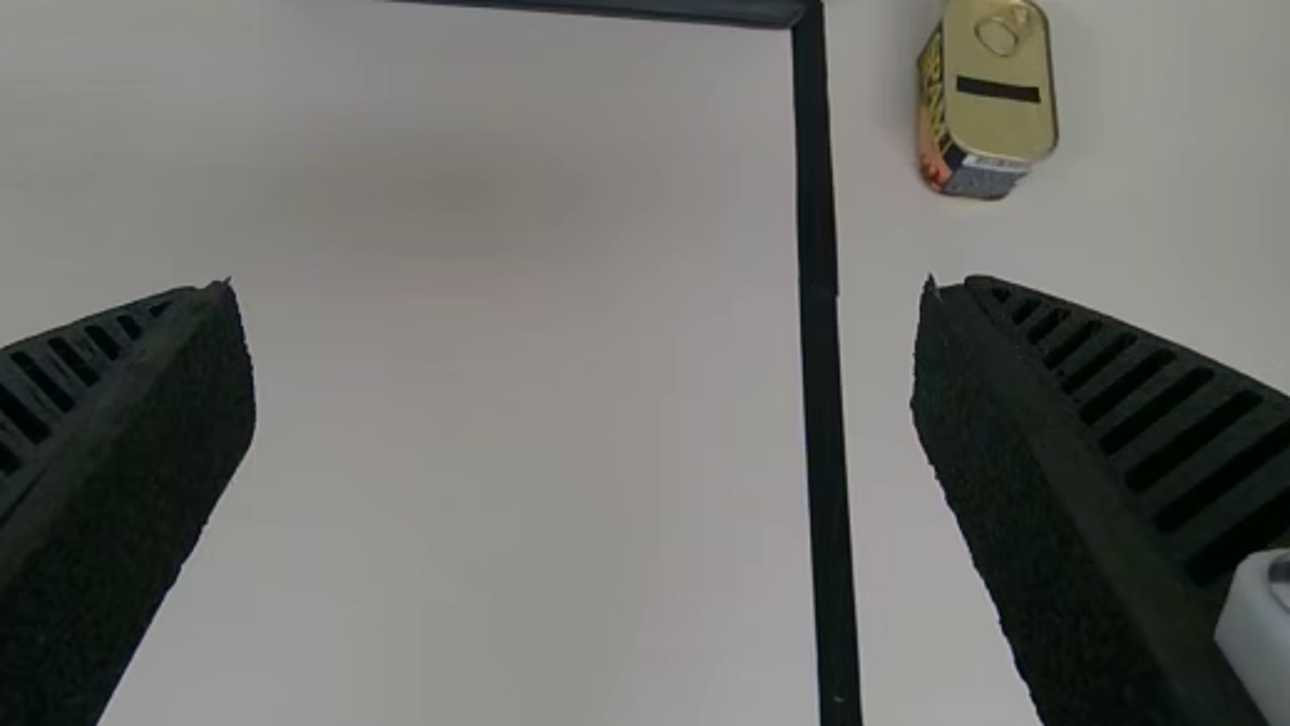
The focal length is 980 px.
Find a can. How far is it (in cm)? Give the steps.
Position in the image: (985, 78)
Opposite edges: (918, 93), (1052, 93)
Size in pixels = 1052 - 918 = 134 px
True size: about 6.5 cm
Depth = focal length * true size / size in pixels = 980 * 6.5 / 134 = 47.5 cm
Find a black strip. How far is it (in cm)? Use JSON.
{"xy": [814, 152], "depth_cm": 50.9}
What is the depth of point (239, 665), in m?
0.386
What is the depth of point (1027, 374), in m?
0.093
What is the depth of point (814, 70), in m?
0.532
